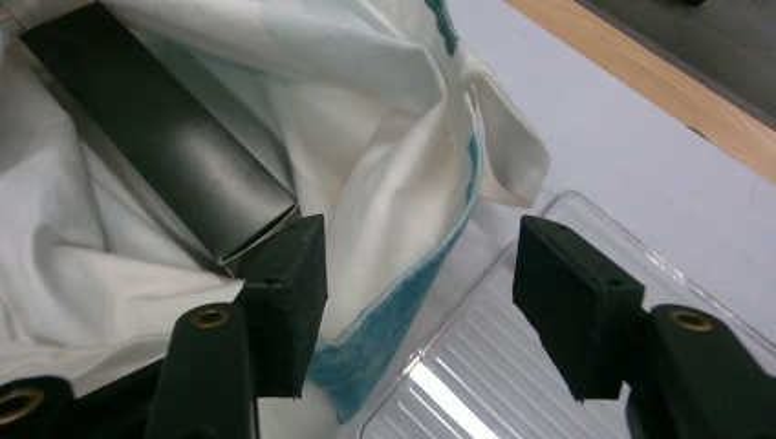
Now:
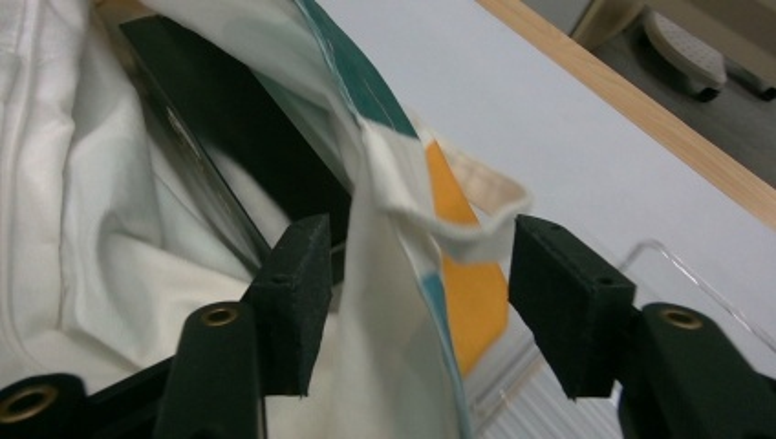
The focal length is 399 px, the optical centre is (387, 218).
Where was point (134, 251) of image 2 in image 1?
[79, 258]
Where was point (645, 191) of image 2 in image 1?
[593, 126]
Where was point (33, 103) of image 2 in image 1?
out of view
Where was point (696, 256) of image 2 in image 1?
[643, 187]
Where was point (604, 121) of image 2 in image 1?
[553, 57]
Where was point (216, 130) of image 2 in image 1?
[137, 132]
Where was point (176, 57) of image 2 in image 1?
[87, 59]
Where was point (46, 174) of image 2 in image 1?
out of view
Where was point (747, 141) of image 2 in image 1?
[740, 43]
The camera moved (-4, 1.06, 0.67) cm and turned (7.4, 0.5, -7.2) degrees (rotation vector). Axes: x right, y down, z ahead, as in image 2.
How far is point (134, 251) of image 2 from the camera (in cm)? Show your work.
Same point in image 1: (79, 258)
Lens distortion: small
Corrected for the turn = (79, 258) rotated by (-7.4, -0.5, 7.2) degrees = (63, 271)
Parallax in x = 63 - 134 = -71 px
Pixels from centre = 63 - 387 = -324 px
Depth = (focal length · move right - pixels from centre · move ahead) / parallax = (399 · (-4) - (-324) · 0.67) / (-71) = (-1596 - (-217.08)) / (-71) = -1378.92 / (-71) = 19.4 cm
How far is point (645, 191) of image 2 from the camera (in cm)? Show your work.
Same point in image 1: (593, 126)
Lens distortion: small
Corrected for the turn = (593, 126) rotated by (-7.4, -0.5, 7.2) degrees = (592, 205)
Parallax in x = 592 - 645 = -53 px
Pixels from centre = 592 - 387 = 205 px
Depth = (focal length · move right - pixels from centre · move ahead) / parallax = (399 · (-4) - 205 · 0.67) / (-53) = (-1596 - 137.35) / (-53) = -1733.35 / (-53) = 32.7 cm
